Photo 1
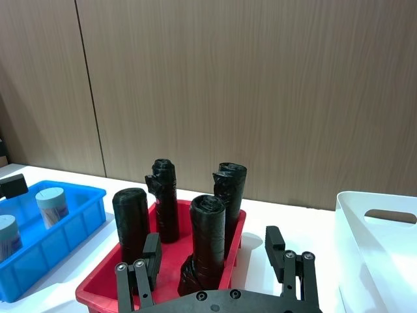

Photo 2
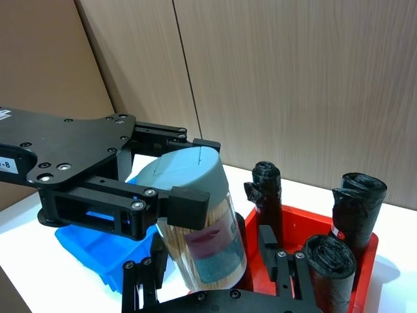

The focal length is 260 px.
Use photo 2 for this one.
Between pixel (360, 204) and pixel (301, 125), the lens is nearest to pixel (360, 204).
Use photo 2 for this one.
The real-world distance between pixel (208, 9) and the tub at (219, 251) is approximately 510 mm.
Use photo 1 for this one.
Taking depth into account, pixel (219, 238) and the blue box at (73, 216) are 294 mm apart.
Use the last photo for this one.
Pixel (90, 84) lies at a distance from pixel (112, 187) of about 829 mm.
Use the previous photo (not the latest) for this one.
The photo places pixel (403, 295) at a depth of 382 mm.
